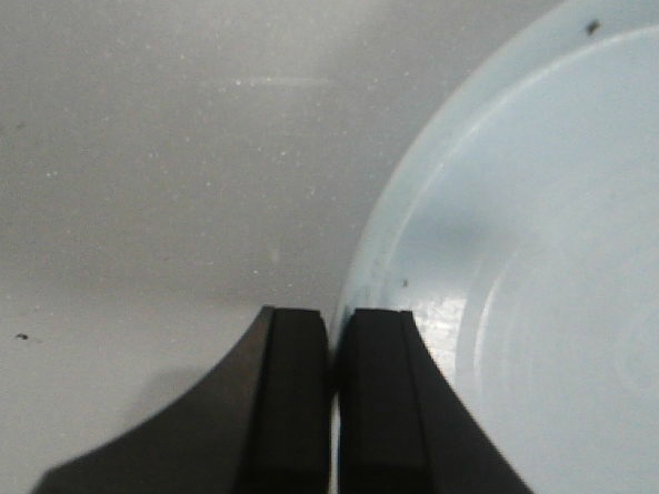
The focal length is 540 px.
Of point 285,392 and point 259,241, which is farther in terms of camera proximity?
point 259,241

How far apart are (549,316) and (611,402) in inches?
1.18

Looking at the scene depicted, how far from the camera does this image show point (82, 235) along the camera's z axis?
0.133 metres

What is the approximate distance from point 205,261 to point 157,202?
0.018m

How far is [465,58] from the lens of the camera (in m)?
0.129

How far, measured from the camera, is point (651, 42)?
127mm

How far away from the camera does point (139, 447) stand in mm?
70

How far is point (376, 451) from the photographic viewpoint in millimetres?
75

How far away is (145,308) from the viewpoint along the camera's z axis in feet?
0.453

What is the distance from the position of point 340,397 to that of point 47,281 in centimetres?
8.1

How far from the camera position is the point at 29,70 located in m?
0.123

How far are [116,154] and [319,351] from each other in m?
0.069

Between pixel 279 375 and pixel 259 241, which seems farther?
pixel 259 241

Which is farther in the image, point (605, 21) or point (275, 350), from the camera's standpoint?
point (605, 21)

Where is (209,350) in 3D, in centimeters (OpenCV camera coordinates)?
(-3.1, 2.7, 14.2)

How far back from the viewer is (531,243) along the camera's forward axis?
135 millimetres

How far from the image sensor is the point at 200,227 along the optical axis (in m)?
0.134

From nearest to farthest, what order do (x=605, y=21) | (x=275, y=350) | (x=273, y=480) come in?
1. (x=273, y=480)
2. (x=275, y=350)
3. (x=605, y=21)

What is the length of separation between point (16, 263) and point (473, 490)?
0.116 metres

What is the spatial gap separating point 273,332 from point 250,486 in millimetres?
36

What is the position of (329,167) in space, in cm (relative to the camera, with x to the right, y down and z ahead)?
(0.0, -2.0, 13.3)

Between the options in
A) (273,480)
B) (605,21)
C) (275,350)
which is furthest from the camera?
(605,21)

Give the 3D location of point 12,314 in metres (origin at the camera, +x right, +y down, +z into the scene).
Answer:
(-0.077, 0.016, 0.136)
